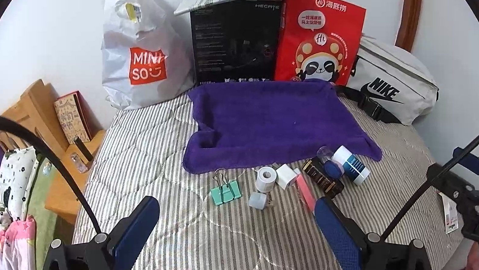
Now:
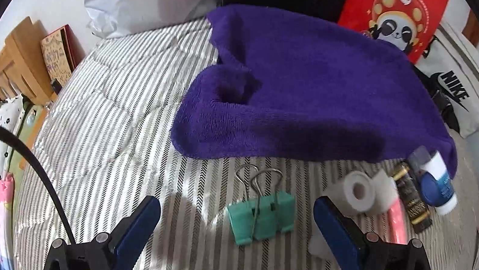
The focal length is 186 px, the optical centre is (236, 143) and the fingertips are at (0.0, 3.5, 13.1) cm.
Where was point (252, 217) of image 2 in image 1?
[220, 191]
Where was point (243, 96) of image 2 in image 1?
[213, 143]
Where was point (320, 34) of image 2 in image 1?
[260, 91]
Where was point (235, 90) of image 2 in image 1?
[208, 142]
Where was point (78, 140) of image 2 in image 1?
[128, 174]
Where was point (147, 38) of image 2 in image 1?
[154, 111]
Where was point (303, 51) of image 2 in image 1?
[249, 106]
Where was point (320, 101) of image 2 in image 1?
[262, 135]
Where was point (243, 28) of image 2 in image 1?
[210, 100]
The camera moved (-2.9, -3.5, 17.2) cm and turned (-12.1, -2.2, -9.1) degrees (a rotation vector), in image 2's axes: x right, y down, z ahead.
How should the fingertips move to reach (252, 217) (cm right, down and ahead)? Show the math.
Match in image 1: (220, 191)
Lens distortion: small
Without the rotation = (220, 191) rotated by (12.1, 2.2, 9.1) degrees = (223, 148)
Disparity in y = 148 - 217 = -69 px
Pixels from centre = 148 - 143 = 5 px
Depth = (focal length · move down - pixels from centre · move ahead) / disparity = (186 · (-3.5) - 5 · 17.2) / (-69) = (-651 - 86) / (-69) = -737 / (-69) = 10.7 cm
Right of the camera ≈ 1.0 cm
Down from the camera ≈ 4.5 cm
From the fingertips = (right, down, depth) - fingertips = (1.0, 4.5, 10.7) - (0.0, 3.5, 13.1) = (1.0, 1.0, -2.4) cm
Between the fingers? maybe
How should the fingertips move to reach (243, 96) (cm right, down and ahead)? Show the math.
Match in image 1: (213, 143)
Lens distortion: small
Without the rotation = (213, 143) rotated by (12.1, 2.2, 9.1) degrees = (223, 100)
Disparity in x = 223 - 243 = -20 px
Pixels from centre = 223 - 236 = -13 px
Depth = (focal length · move right - pixels from centre · move ahead) / disparity = (186 · (-2.9) - (-13) · 17.2) / (-20) = (-539.4 - (-223.6)) / (-20) = -315.8 / (-20) = 15.8 cm
Right of the camera = (x - centre x) · depth / focal length = (243 - 236) · 15.8 / 186 = 0.6 cm
Down from the camera = (y - centre y) · depth / focal length = (96 - 143) · 15.8 / 186 = -4.0 cm
From the fingertips = (right, down, depth) - fingertips = (0.6, -4.0, 15.8) - (0.0, 3.5, 13.1) = (0.6, -7.5, 2.7) cm
Between the fingers? no
